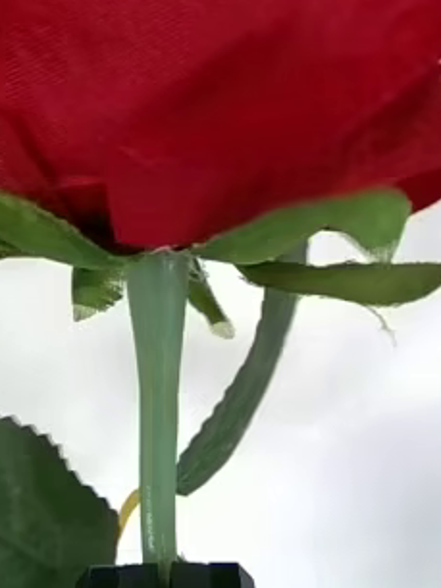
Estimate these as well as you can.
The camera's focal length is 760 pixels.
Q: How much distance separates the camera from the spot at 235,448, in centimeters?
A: 21.3 cm.
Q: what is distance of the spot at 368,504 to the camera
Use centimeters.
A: 22.2 cm.
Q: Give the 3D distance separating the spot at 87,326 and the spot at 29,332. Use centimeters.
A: 1.6 cm.
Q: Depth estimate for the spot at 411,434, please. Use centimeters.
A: 21.7 cm.
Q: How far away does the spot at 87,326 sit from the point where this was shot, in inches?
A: 8.1 in.
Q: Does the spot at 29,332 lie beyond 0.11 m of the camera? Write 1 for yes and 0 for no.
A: 1
